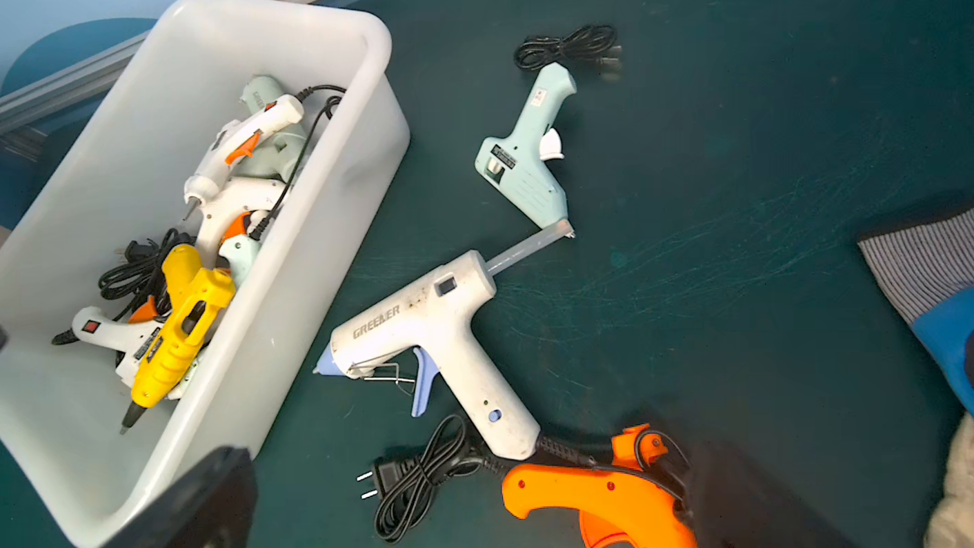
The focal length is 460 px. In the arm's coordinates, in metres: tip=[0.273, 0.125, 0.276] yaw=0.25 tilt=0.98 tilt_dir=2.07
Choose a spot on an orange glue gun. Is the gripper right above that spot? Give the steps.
Orange glue gun: pixel (625, 504)
Spot straight below the gripper: (595, 471)
Error right in the picture: about 0.016 m
Error up in the picture: about -0.018 m
Picture right, in the arm's axes = (cos(yaw), sin(yaw)) = (cos(0.25), sin(0.25)) = (0.969, 0.247)
Picture up, in the arm's axes = (-sin(yaw), cos(yaw)) = (-0.247, 0.969)
Move = error right * picture right + error up * picture up = 0.016 * (0.969, 0.247) + (-0.018) * (-0.247, 0.969) = (0.020, -0.013) m
New position = tip + move = (0.273, 0.125) + (0.020, -0.013) = (0.293, 0.112) m
Distance to move = sqrt(0.020^2 + (-0.013)^2) = 0.024 m
Lined up (within 0.02 m)? 0.024 >= 0.02, so no
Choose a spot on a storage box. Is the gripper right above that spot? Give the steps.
Storage box: pixel (50, 395)
Spot straight below the gripper: (595, 471)
Error right in the picture: about -0.417 m
Error up in the picture: about 0.047 m
Picture right, in the arm's axes = (cos(yaw), sin(yaw)) = (cos(0.25), sin(0.25)) = (0.969, 0.247)
Picture up, in the arm's axes = (-sin(yaw), cos(yaw)) = (-0.247, 0.969)
Move = error right * picture right + error up * picture up = -0.417 * (0.969, 0.247) + 0.047 * (-0.247, 0.969) = (-0.416, -0.057) m
New position = tip + move = (0.273, 0.125) + (-0.416, -0.057) = (-0.143, 0.068) m
Distance to move = sqrt((-0.416)^2 + (-0.057)^2) = 0.420 m
Lined up (within 0.02 m)? 0.420 >= 0.02, so no
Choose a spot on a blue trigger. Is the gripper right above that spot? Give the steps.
Blue trigger: pixel (428, 369)
Spot straight below the gripper: (595, 471)
Error right in the picture: about -0.121 m
Error up in the picture: about 0.066 m
Picture right, in the arm's axes = (cos(yaw), sin(yaw)) = (cos(0.25), sin(0.25)) = (0.969, 0.247)
Picture up, in the arm's axes = (-sin(yaw), cos(yaw)) = (-0.247, 0.969)
Move = error right * picture right + error up * picture up = -0.121 * (0.969, 0.247) + 0.066 * (-0.247, 0.969) = (-0.134, 0.034) m
New position = tip + move = (0.273, 0.125) + (-0.134, 0.034) = (0.139, 0.159) m
Distance to move = sqrt((-0.134)^2 + 0.034^2) = 0.138 m
Lined up (within 0.02 m)? 0.138 >= 0.02, so no
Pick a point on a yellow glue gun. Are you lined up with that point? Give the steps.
Yellow glue gun: pixel (202, 289)
Spot straight below the gripper: (595, 471)
Error right in the picture: about -0.297 m
Error up in the picture: about 0.123 m
Picture right, in the arm's axes = (cos(yaw), sin(yaw)) = (cos(0.25), sin(0.25)) = (0.969, 0.247)
Picture up, in the arm's axes = (-sin(yaw), cos(yaw)) = (-0.247, 0.969)
Move = error right * picture right + error up * picture up = -0.297 * (0.969, 0.247) + 0.123 * (-0.247, 0.969) = (-0.318, 0.046) m
New position = tip + move = (0.273, 0.125) + (-0.318, 0.046) = (-0.045, 0.171) m
Distance to move = sqrt((-0.318)^2 + 0.046^2) = 0.321 m
Lined up (within 0.02 m)? 0.321 >= 0.02, so no
